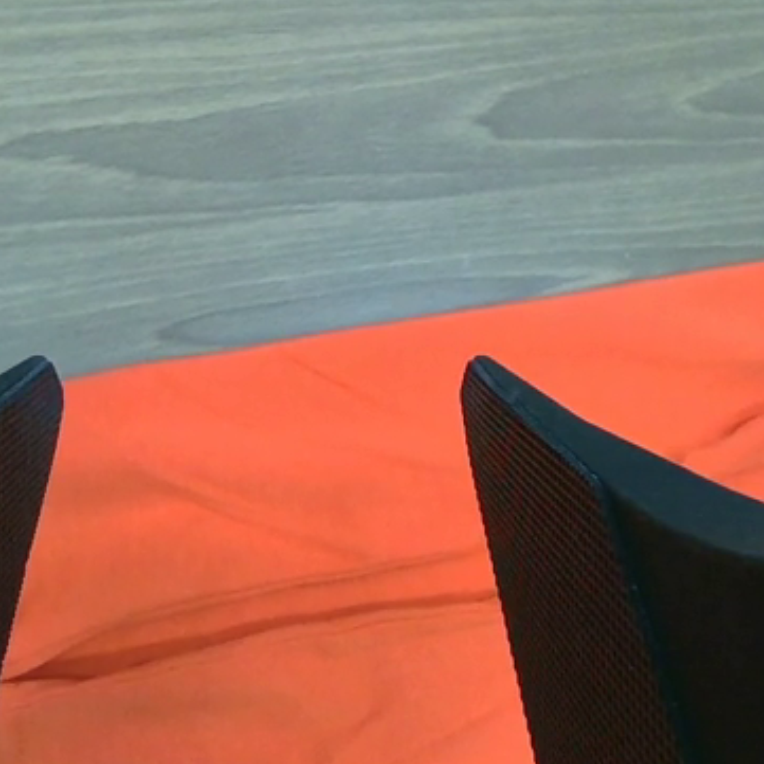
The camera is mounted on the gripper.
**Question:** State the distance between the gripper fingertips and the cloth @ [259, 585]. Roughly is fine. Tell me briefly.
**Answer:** The distance separating the cloth @ [259, 585] from the fingertips is 13 centimeters.

